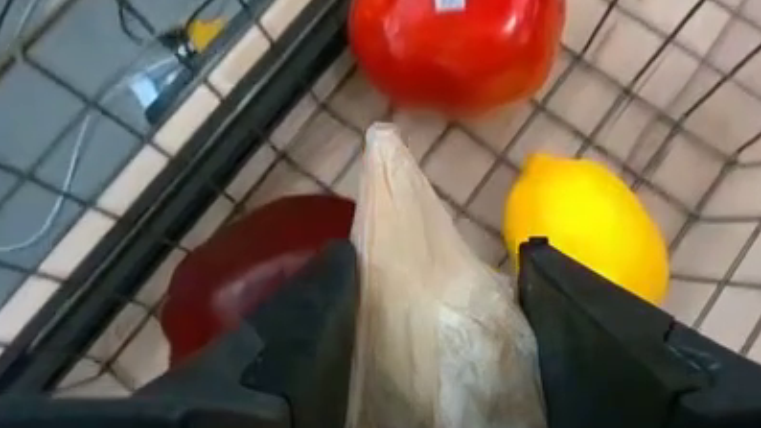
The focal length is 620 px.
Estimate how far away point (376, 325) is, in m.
0.09
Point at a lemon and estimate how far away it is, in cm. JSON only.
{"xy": [572, 204], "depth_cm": 21.2}
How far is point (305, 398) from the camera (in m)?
0.07
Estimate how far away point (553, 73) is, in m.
0.27
